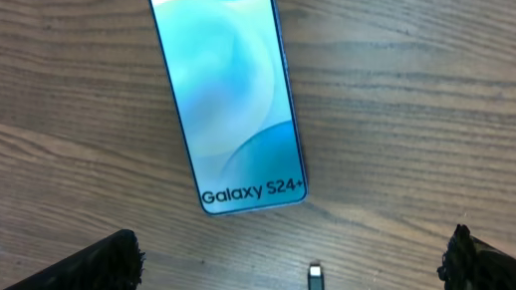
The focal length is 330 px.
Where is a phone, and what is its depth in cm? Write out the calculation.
Position in the image: (212, 3)
Edges: (174, 99), (288, 76)
Size in pixels = √((288 − 174)² + (99 − 76)²) = 116 px
Physical size ≈ 7.4 cm
Depth = focal length × physical size ÷ size in pixels = 330 × 7.4 ÷ 116 = 21.1 cm
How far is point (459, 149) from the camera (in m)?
0.223
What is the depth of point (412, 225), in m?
0.235
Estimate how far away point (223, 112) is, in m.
0.207
